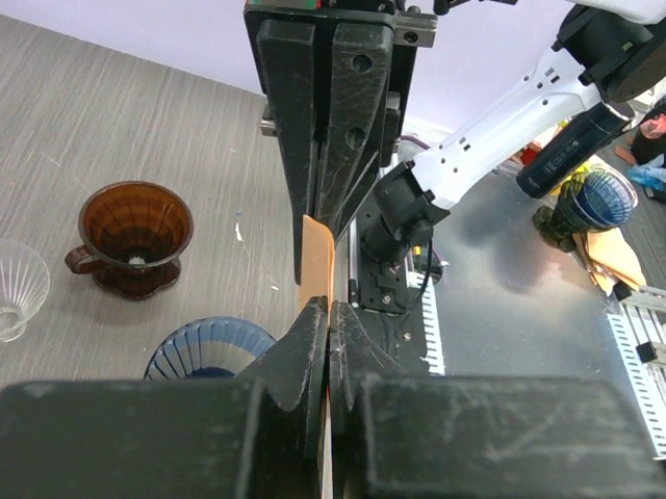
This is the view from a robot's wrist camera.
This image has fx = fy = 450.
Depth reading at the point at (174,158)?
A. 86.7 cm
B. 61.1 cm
B

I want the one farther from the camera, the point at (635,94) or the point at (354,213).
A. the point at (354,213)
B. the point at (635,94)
B

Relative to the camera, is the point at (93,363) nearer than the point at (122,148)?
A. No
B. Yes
B

